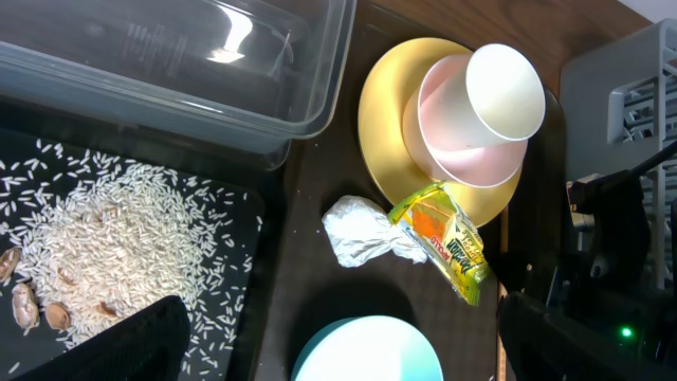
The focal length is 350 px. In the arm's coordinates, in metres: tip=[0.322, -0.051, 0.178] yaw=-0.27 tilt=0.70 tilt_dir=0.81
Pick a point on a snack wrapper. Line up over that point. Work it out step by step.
Snack wrapper: pixel (428, 216)
Where the gripper would land: (251, 267)
Gap right in the picture ≈ 0.133 m
Gap up in the picture ≈ 0.042 m
Picture right, in the arm's axes = (cos(yaw), sin(yaw)) = (cos(-0.27), sin(-0.27)) = (0.964, -0.267)
Picture up, in the arm's axes = (-sin(yaw), cos(yaw)) = (0.267, 0.964)
Move = gap right * picture right + gap up * picture up = 0.133 * (0.964, -0.267) + 0.042 * (0.267, 0.964) = (0.139, 0.005) m
Target = tip + move = (0.322, -0.051) + (0.139, 0.005) = (0.461, -0.046) m
Length of the move = sqrt(0.139^2 + 0.005^2) = 0.139 m
Lined up before the move (within 0.02 m)? 0.139 >= 0.02, so no
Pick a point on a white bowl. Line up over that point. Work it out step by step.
White bowl: pixel (370, 348)
Where the gripper would land: (251, 267)
Gap right in the picture ≈ 0.095 m
Gap up in the picture ≈ -0.064 m
Picture right, in the arm's axes = (cos(yaw), sin(yaw)) = (cos(-0.27), sin(-0.27)) = (0.964, -0.267)
Picture up, in the arm's axes = (-sin(yaw), cos(yaw)) = (0.267, 0.964)
Move = gap right * picture right + gap up * picture up = 0.095 * (0.964, -0.267) + (-0.064) * (0.267, 0.964) = (0.074, -0.087) m
Target = tip + move = (0.322, -0.051) + (0.074, -0.087) = (0.396, -0.138) m
Length of the move = sqrt(0.074^2 + (-0.087)^2) = 0.114 m
Lined up before the move (within 0.02 m)? 0.114 >= 0.02, so no
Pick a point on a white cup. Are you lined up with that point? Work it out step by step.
White cup: pixel (482, 111)
Where the gripper would land: (251, 267)
Gap right in the picture ≈ 0.149 m
Gap up in the picture ≈ 0.116 m
Picture right, in the arm's axes = (cos(yaw), sin(yaw)) = (cos(-0.27), sin(-0.27)) = (0.964, -0.267)
Picture up, in the arm's axes = (-sin(yaw), cos(yaw)) = (0.267, 0.964)
Move = gap right * picture right + gap up * picture up = 0.149 * (0.964, -0.267) + 0.116 * (0.267, 0.964) = (0.175, 0.072) m
Target = tip + move = (0.322, -0.051) + (0.175, 0.072) = (0.497, 0.021) m
Length of the move = sqrt(0.175^2 + 0.072^2) = 0.189 m
Lined up (within 0.02 m)? 0.189 >= 0.02, so no
